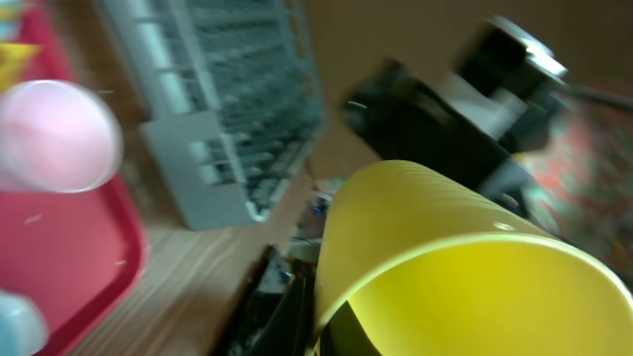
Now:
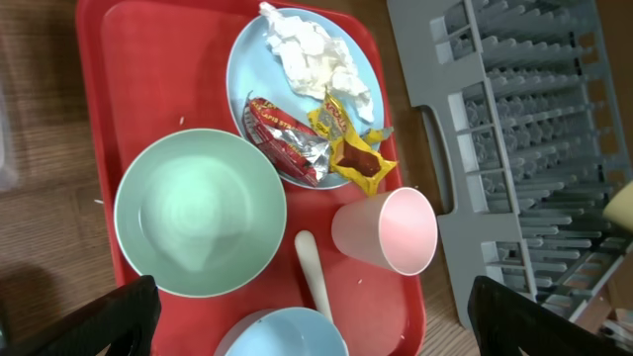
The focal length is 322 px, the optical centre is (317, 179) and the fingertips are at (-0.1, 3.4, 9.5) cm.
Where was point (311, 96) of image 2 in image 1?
out of view
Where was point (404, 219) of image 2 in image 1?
[55, 124]
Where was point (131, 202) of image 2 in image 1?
out of view
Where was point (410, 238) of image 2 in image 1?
[72, 146]
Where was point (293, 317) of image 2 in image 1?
out of view
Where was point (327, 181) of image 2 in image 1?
out of view
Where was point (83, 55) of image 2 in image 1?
out of view
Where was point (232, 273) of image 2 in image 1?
out of view
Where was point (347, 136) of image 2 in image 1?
out of view
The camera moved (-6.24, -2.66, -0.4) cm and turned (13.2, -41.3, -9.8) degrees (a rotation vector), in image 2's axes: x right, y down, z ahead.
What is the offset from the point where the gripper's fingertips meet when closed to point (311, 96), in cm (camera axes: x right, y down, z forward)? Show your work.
Match in image 1: out of view, so can't triangulate
Depth ≈ 32.2 cm
Right of the camera = (x - centre x) * depth / focal length = (311 - 317) * 32.2 / 322 = -0.6 cm
Down from the camera = (y - centre y) * depth / focal length = (96 - 179) * 32.2 / 322 = -8.3 cm
Offset = (right, down, depth) - fingertips = (-0.6, -8.3, 32.2) - (-0.1, 3.4, 9.5) = (-0.5, -11.7, 22.7) cm
Between the fingers? no
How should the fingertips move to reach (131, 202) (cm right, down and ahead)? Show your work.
Match in image 1: out of view, so can't triangulate
Depth ≈ 22.3 cm
Right of the camera = (x - centre x) * depth / focal length = (131 - 317) * 22.3 / 322 = -12.9 cm
Down from the camera = (y - centre y) * depth / focal length = (202 - 179) * 22.3 / 322 = 1.6 cm
Offset = (right, down, depth) - fingertips = (-12.9, 1.6, 22.3) - (-0.1, 3.4, 9.5) = (-12.8, -1.8, 12.8) cm
Between the fingers? no
